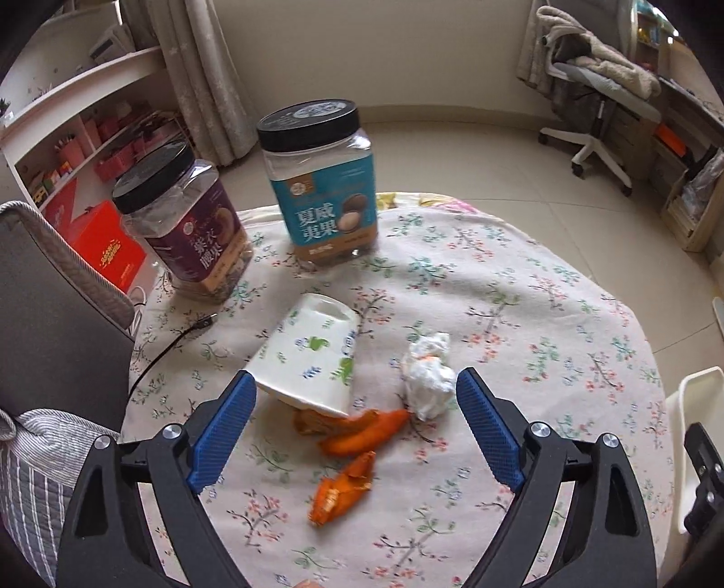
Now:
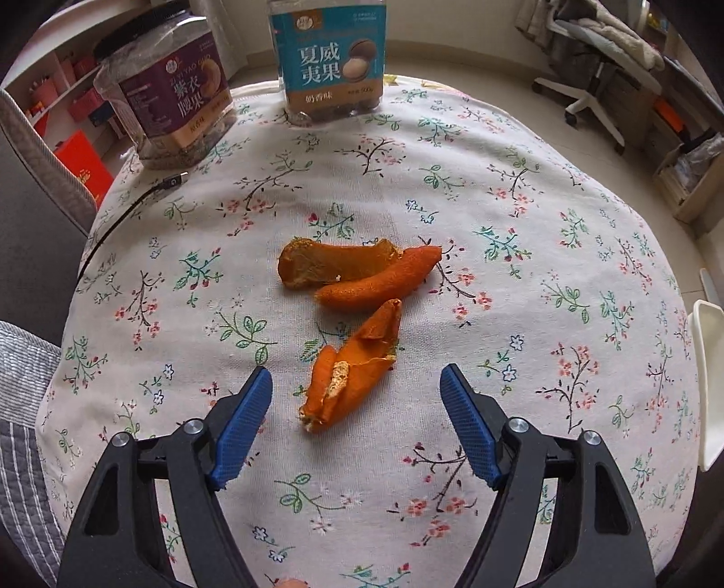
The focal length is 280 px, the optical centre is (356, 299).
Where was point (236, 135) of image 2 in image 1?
[254, 276]
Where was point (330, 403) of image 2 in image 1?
[325, 515]
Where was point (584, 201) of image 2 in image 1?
[561, 323]
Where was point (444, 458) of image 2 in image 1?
[400, 544]
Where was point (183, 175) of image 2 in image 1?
[213, 316]
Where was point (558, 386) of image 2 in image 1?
[496, 501]
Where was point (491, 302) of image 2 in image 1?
[447, 445]
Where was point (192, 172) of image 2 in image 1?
[220, 312]
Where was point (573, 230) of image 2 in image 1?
[541, 362]
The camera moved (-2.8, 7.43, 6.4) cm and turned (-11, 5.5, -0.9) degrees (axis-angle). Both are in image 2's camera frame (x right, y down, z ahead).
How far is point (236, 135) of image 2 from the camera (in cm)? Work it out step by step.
Same point in image 1: (254, 276)
Lens distortion: too large to triangulate
Depth ≈ 21.9 cm
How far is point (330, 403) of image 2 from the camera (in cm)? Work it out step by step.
Same point in image 1: (325, 515)
Lens distortion: too large to triangulate
Depth ≈ 10.6 cm
